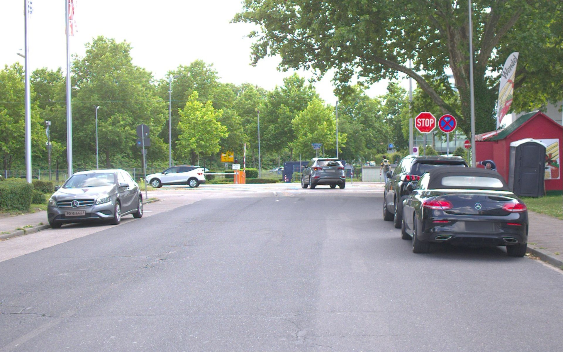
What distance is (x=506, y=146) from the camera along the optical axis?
1528 inches

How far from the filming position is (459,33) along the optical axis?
42.4 meters

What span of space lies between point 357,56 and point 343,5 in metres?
5.15

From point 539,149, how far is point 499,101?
814 cm

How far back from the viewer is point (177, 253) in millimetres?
16620

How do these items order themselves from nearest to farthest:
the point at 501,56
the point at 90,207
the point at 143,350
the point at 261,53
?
1. the point at 143,350
2. the point at 90,207
3. the point at 261,53
4. the point at 501,56

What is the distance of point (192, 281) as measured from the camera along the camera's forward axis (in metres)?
12.8

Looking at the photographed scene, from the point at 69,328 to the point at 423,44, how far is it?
43696 millimetres

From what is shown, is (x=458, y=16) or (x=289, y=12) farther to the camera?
(x=289, y=12)

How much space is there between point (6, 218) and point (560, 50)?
26.1m

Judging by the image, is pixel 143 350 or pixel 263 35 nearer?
pixel 143 350

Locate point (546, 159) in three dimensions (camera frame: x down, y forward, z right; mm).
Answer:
(-461, 36647, 9731)

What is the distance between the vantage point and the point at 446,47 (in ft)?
161

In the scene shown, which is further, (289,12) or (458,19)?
(289,12)

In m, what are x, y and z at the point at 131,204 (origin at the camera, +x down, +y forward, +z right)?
(0.81, 25.90, -3.81)

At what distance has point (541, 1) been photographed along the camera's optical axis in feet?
138

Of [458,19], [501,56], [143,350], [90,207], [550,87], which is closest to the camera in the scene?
[143,350]

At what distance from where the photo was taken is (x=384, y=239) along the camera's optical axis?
1917cm

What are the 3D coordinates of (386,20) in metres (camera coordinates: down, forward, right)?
(-6.17, 41.14, 4.38)

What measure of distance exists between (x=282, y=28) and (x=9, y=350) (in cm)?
3842

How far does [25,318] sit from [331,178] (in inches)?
1721

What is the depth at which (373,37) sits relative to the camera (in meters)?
42.0

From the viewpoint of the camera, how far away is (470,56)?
44166 millimetres
